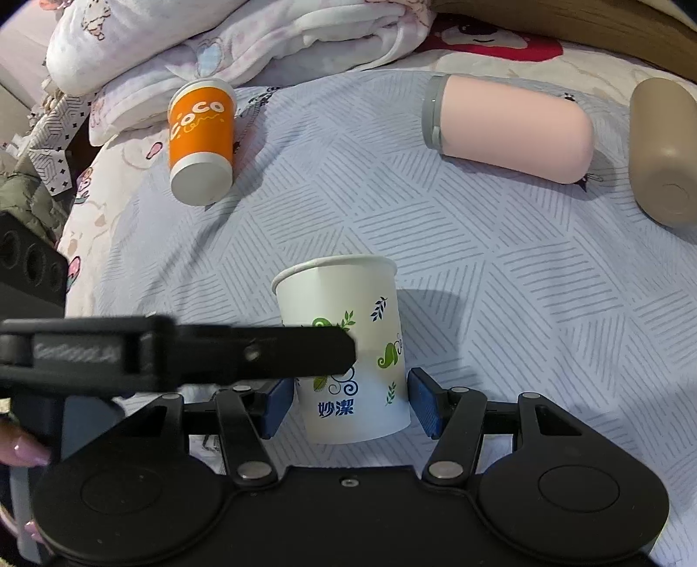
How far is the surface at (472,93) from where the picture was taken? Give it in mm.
about 164 mm
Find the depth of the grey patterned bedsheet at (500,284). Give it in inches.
about 7.2 in
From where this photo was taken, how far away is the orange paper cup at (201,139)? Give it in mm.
about 246 mm
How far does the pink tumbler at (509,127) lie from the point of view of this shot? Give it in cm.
about 16.2 cm
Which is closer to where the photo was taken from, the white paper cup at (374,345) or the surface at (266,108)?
the white paper cup at (374,345)
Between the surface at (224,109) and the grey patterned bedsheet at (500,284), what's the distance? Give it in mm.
about 305 mm
